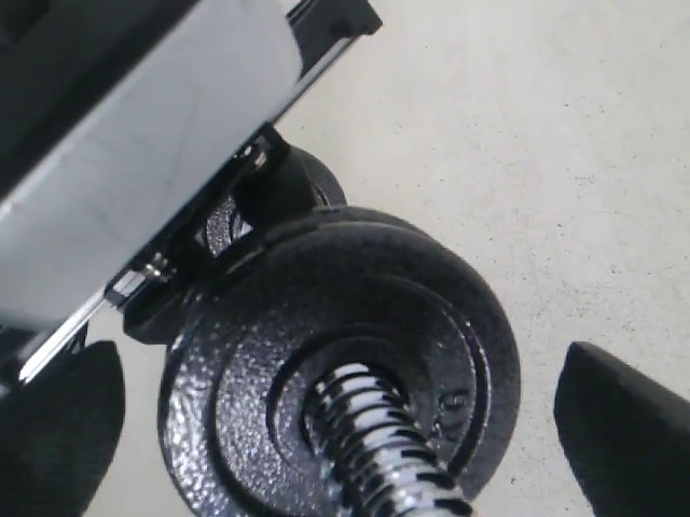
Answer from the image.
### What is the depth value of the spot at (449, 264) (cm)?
10.8

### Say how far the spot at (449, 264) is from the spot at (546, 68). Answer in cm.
29.1

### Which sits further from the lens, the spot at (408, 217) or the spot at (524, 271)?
spot at (408, 217)

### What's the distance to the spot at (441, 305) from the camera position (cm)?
10.9

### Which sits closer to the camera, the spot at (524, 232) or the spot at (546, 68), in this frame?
spot at (524, 232)

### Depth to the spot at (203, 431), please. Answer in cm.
10.2

